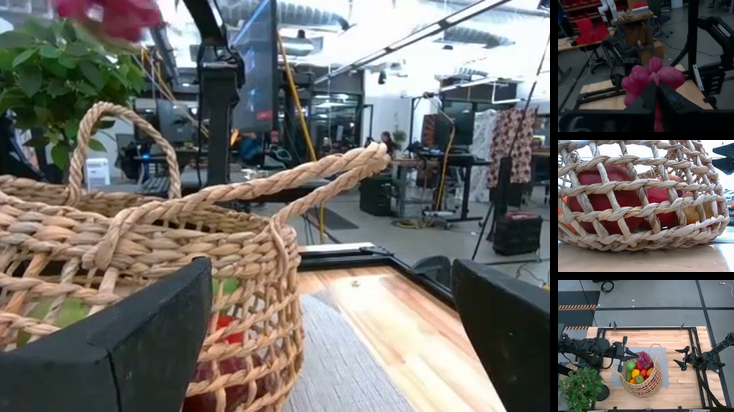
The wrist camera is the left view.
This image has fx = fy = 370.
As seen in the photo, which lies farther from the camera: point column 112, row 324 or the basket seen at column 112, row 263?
the basket seen at column 112, row 263

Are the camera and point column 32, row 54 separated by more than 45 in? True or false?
false

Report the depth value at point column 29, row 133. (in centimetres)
around 62.2 cm

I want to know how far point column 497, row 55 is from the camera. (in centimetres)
around 514.3 cm

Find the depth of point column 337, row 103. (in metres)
around 5.649 m

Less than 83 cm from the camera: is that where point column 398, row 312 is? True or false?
true

